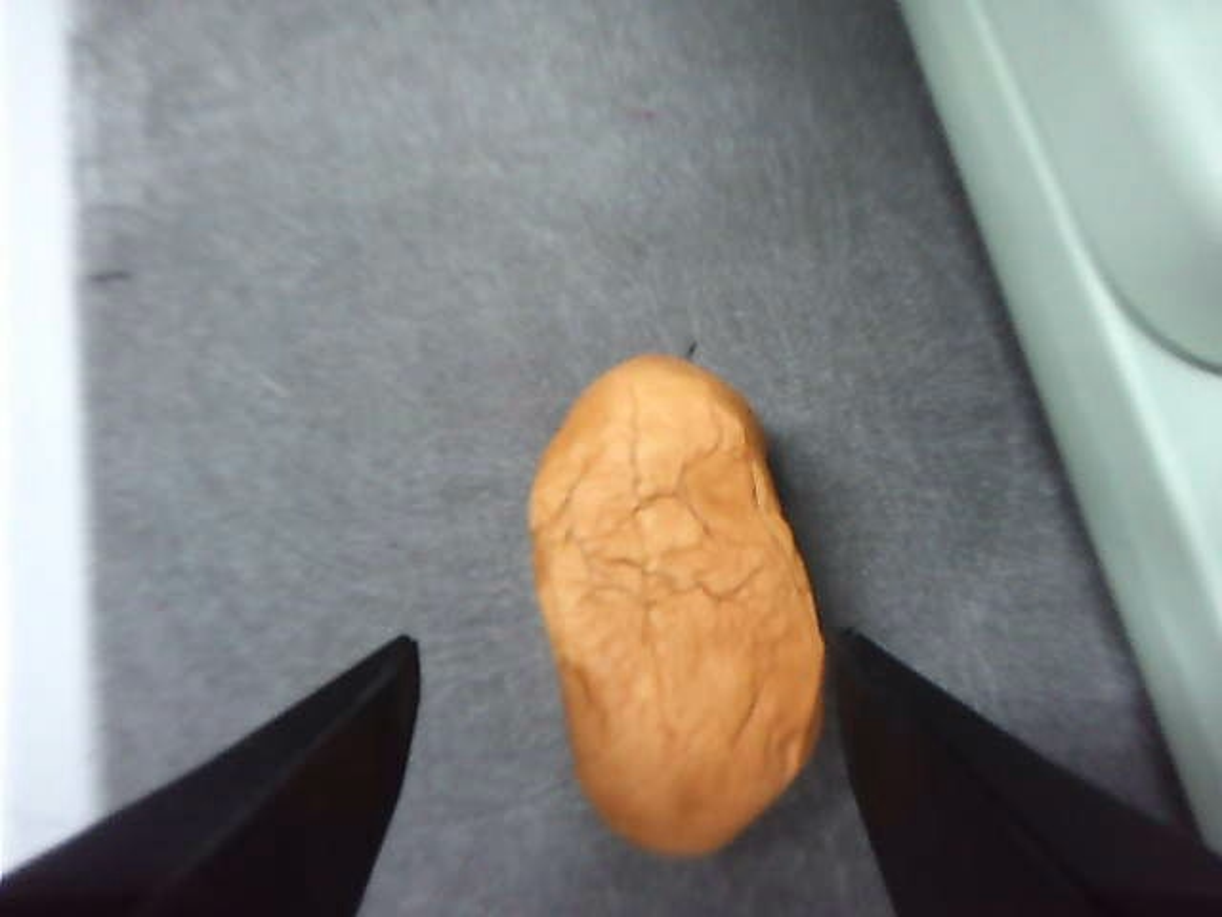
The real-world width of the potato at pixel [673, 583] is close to 4.6 cm.
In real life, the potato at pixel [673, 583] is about 8.6 cm long.
